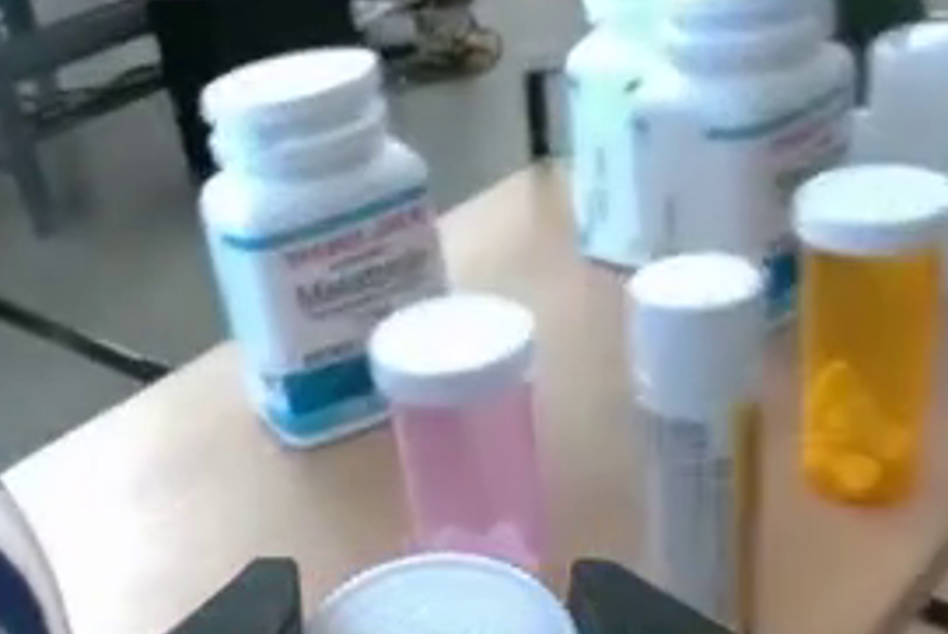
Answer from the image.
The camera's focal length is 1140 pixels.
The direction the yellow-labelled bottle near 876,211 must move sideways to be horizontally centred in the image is left.
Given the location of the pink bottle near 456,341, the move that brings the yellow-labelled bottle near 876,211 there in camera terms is 73 mm to the left, 23 mm down and 15 mm back.
